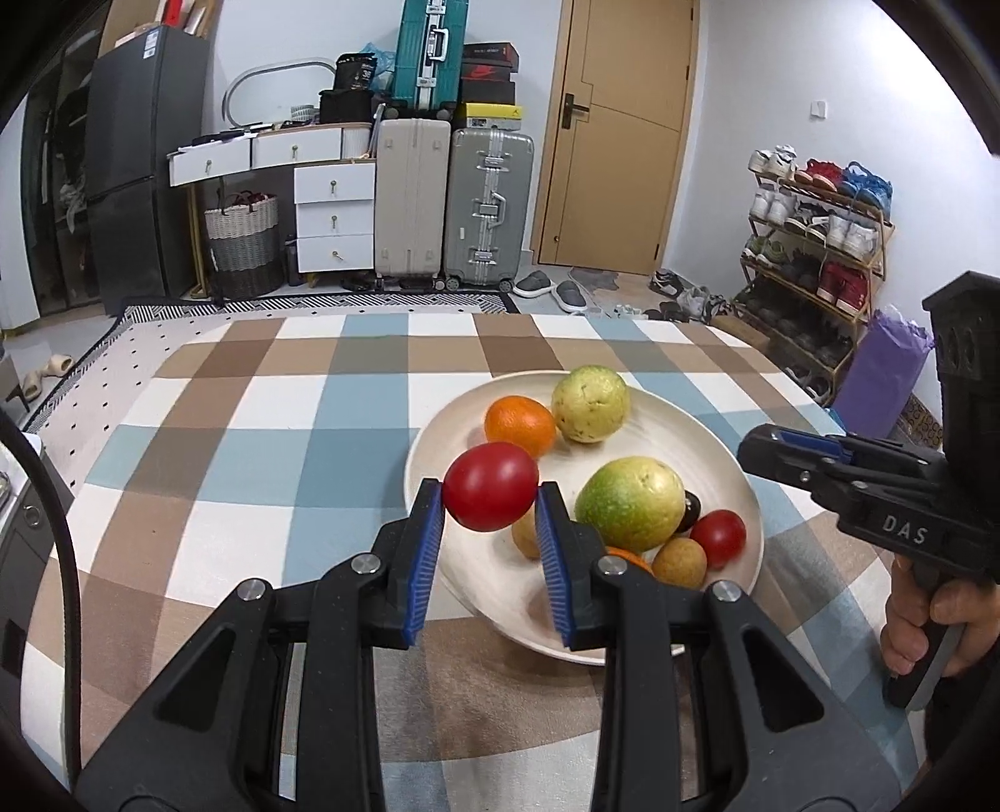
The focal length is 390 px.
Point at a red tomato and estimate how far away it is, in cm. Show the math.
Pixel: (491, 483)
Opposite edges: (456, 520), (525, 451)
Size in pixels = sqrt((525 - 456)^2 + (520 - 451)^2) = 98 px
Actual size: about 3.2 cm
Depth = focal length * actual size / size in pixels = 390 * 3.2 / 98 = 12.7 cm
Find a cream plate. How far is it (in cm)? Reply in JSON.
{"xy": [494, 582], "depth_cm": 18.1}
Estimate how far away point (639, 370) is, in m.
0.388
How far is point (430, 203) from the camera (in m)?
1.602
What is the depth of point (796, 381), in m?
1.329
